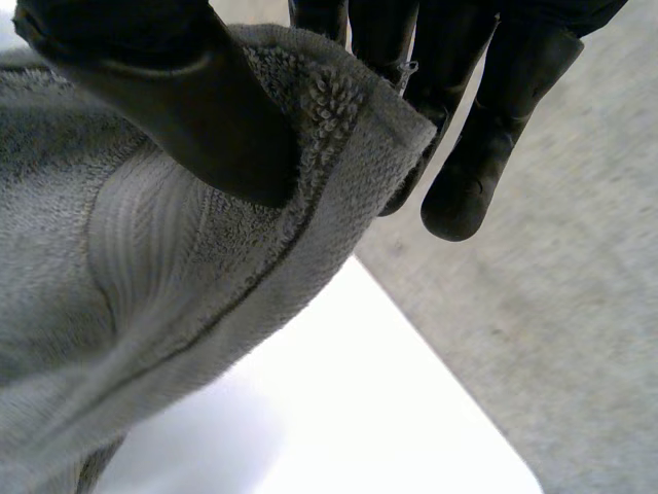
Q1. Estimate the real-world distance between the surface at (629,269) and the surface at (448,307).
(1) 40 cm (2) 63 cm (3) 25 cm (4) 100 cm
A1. (3)

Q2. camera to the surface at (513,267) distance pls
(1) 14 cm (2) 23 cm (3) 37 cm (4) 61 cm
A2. (4)

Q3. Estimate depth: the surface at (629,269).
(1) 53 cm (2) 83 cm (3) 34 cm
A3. (1)

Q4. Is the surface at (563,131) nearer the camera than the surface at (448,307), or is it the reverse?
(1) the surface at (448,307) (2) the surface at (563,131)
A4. (2)

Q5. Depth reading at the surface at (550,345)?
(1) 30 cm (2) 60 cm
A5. (2)

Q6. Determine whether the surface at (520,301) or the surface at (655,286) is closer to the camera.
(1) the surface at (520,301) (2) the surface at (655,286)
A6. (2)

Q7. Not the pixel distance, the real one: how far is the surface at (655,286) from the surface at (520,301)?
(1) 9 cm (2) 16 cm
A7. (2)

